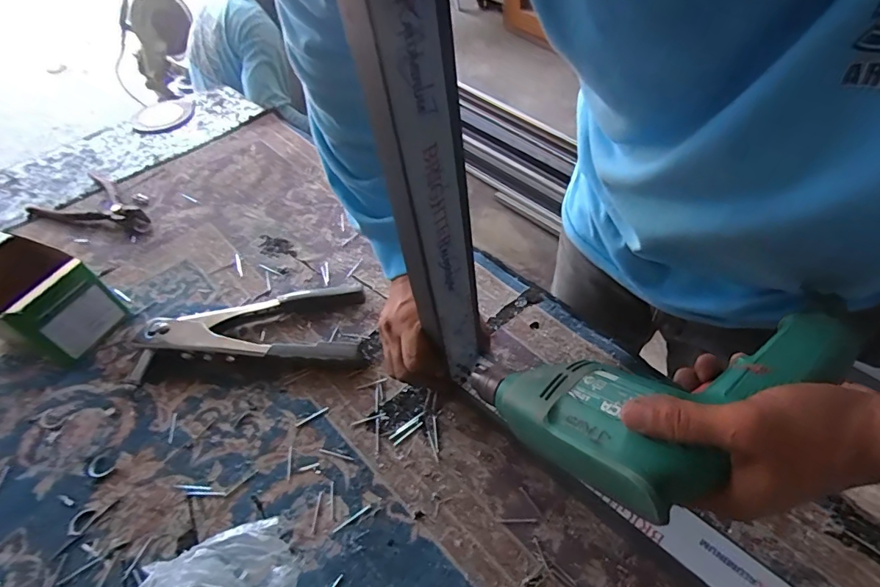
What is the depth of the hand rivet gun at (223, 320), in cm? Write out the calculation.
Edges: (133, 338), (357, 346)
True span ≈ 25.5 cm
Apparent span = sqrt((357 - 133)^2 + (346 - 338)^2) = 224 px
Focal length ≈ 470 px
Depth = focal length * true span / apparent span = 470 * 25.5 / 224 = 53.5 cm
